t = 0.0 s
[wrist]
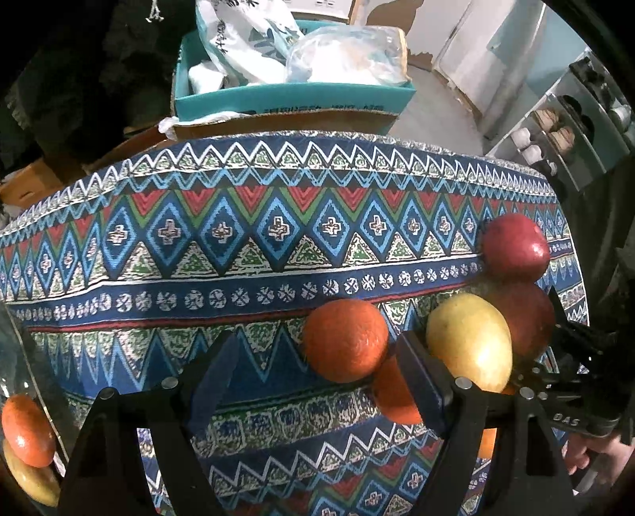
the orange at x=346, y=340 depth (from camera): 109 mm
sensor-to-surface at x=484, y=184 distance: 205 mm
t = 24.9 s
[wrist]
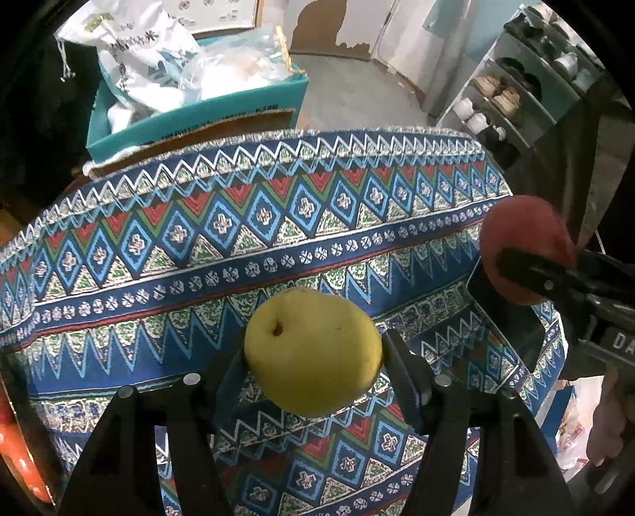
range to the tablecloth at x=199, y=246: 170 mm
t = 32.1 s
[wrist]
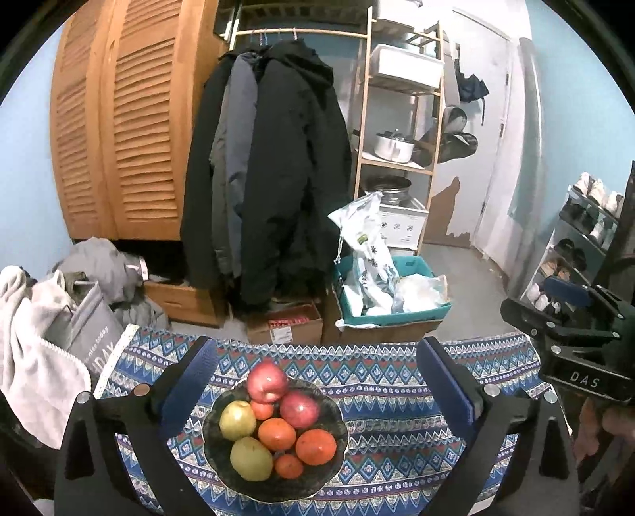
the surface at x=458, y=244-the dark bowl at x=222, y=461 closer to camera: the dark bowl at x=222, y=461
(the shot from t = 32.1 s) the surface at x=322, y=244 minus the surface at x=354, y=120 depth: -225 mm
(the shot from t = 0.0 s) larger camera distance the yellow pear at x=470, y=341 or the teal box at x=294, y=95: the teal box
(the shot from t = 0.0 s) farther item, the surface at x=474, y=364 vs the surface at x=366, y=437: the surface at x=366, y=437
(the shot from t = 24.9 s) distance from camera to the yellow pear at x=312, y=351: 83 mm
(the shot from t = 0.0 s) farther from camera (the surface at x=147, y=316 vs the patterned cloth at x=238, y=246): the patterned cloth at x=238, y=246
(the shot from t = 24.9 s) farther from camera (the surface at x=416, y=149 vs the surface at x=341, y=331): the surface at x=416, y=149
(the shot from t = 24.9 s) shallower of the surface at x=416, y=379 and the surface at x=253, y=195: the surface at x=416, y=379
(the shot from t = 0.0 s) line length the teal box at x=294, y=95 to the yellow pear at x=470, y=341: 310 mm
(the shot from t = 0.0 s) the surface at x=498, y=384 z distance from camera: 108 mm
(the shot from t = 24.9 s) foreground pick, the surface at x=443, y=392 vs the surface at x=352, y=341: the surface at x=443, y=392
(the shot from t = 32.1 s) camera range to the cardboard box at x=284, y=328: 826 mm
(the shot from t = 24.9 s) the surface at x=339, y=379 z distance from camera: 84 mm
